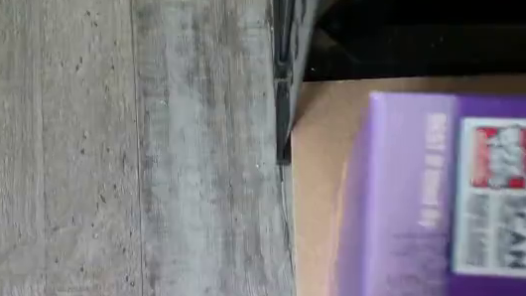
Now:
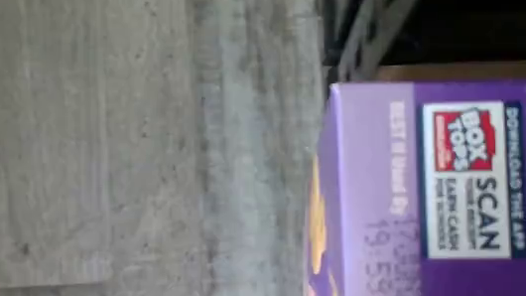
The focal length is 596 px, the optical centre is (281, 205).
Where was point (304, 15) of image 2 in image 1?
[255, 25]
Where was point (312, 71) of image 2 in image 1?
[263, 83]
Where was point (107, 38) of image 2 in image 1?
[45, 48]
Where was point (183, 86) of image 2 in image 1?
[125, 100]
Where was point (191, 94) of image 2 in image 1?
[134, 108]
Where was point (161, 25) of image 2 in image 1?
[103, 35]
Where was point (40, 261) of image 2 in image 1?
out of view
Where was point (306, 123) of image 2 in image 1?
[256, 140]
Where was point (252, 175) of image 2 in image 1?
[199, 194]
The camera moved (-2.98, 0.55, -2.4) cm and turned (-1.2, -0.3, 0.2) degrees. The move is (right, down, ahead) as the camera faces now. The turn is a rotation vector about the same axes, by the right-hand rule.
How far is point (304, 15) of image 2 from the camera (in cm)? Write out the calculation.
Match in image 1: (255, 25)
Lens distortion: small
Without the rotation = (255, 25) rotated by (1.2, 0.3, -0.2) degrees = (257, 11)
Disparity in x = 257 - 304 = -47 px
Pixels from centre = 257 - 281 = -24 px
Depth = (focal length × move right - pixels from centre × move ahead) / disparity = (596 × (-2.98) - (-24) × (-2.4)) / (-47) = (-1776.08 - 57.6) / (-47) = -1833.68 / (-47) = 39.0 cm
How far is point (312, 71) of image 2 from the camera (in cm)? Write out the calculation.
Match in image 1: (263, 83)
Lens distortion: small
Without the rotation = (263, 83) rotated by (1.2, 0.3, -0.2) degrees = (266, 70)
Disparity in x = 266 - 312 = -46 px
Pixels from centre = 266 - 281 = -15 px
Depth = (focal length × move right - pixels from centre × move ahead) / disparity = (596 × (-2.98) - (-15) × (-2.4)) / (-46) = (-1776.08 - 36) / (-46) = -1812.08 / (-46) = 39.4 cm
